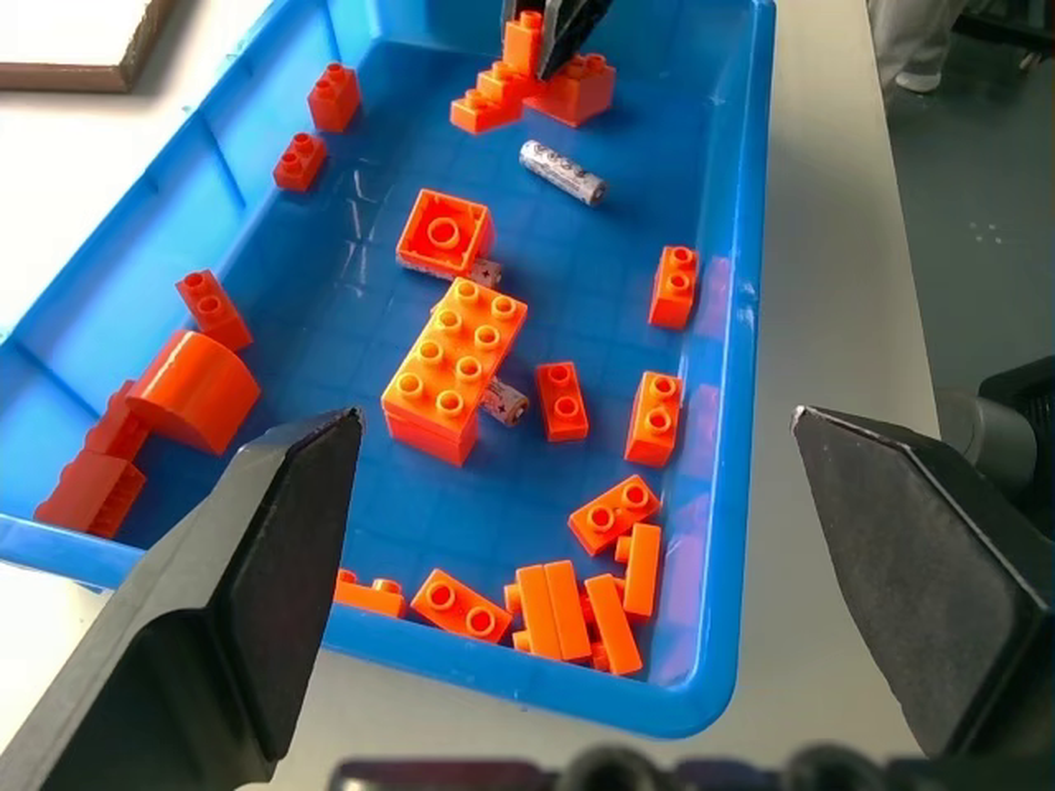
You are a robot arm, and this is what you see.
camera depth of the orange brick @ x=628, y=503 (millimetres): 218
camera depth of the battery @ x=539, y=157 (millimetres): 307
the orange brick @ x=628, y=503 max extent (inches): 1
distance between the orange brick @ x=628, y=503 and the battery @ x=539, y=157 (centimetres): 18
